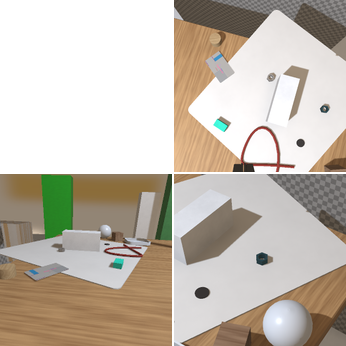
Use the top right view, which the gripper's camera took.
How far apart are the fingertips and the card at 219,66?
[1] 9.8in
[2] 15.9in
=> 2
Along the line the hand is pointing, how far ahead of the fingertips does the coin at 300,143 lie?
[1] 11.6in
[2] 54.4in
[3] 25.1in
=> 1
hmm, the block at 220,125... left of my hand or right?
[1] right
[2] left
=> 2
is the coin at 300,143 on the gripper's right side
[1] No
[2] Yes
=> 2
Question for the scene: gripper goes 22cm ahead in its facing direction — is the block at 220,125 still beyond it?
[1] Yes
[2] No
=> 1
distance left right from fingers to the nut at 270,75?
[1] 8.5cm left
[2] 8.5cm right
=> 2
